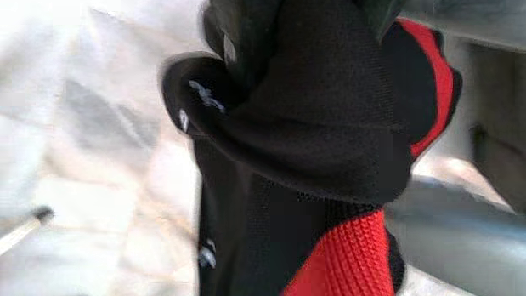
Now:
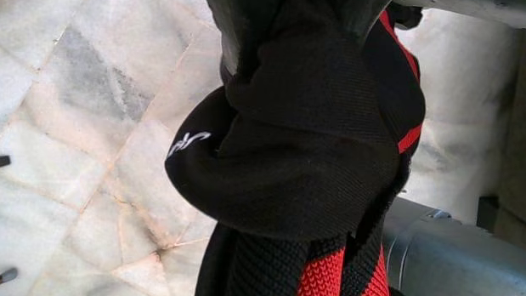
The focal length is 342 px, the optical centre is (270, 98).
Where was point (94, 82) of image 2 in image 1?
[104, 123]
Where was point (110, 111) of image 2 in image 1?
[125, 144]
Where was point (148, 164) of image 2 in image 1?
[173, 180]
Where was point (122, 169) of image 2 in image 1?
[152, 191]
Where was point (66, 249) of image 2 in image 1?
[124, 269]
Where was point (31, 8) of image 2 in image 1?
[26, 73]
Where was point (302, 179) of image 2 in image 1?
on the gripper
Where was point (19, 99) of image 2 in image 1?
[40, 157]
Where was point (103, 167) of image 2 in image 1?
[134, 194]
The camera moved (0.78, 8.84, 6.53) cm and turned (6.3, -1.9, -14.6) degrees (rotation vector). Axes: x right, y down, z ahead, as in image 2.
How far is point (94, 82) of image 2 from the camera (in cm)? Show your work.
Match in image 1: (104, 123)
Lens distortion: small
With the camera's turn undone = (104, 123) rotated by (-6.3, 1.9, 14.6) degrees = (111, 119)
Parallax in y = 119 − 82 = 37 px
Pixels from centre = 119 − 98 = 21 px
Depth = (focal length × move down − pixels from centre × move ahead) / parallax = (342 × 8.84 − 21 × 6.53) / 37 = (3023.28 − 137.13) / 37 = 2886.15 / 37 = 78.0 cm
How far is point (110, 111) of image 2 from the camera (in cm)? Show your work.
Match in image 1: (125, 144)
Lens distortion: small
With the camera's turn undone = (125, 144) rotated by (-6.3, 1.9, 14.6) degrees = (124, 145)
Parallax in y = 145 − 111 = 34 px
Pixels from centre = 145 − 98 = 47 px
Depth = (focal length × move down − pixels from centre × move ahead) / parallax = (342 × 8.84 − 47 × 6.53) / 34 = (3023.28 − 306.91) / 34 = 2716.37 / 34 = 79.9 cm
